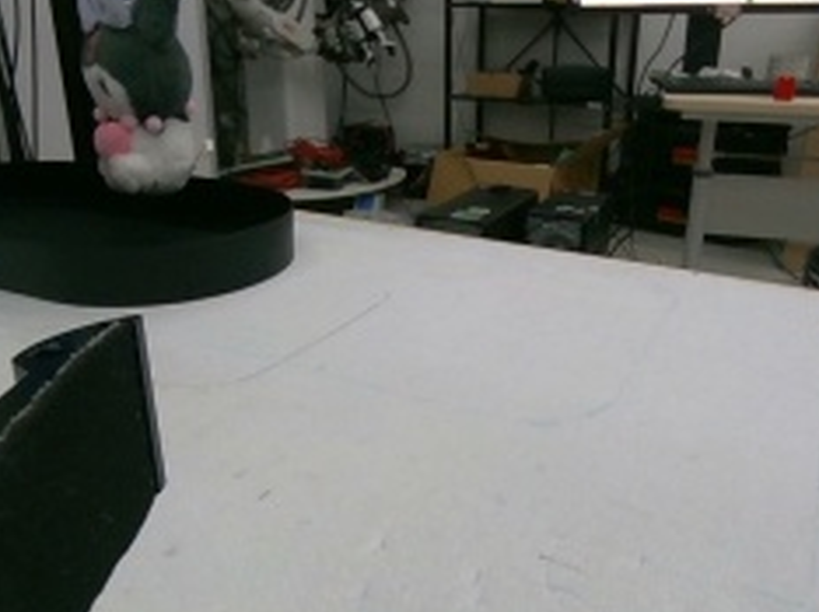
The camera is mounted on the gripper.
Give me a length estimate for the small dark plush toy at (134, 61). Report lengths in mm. 99
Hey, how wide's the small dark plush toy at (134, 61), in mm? 55
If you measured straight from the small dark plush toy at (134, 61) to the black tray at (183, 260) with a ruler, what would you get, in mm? 130
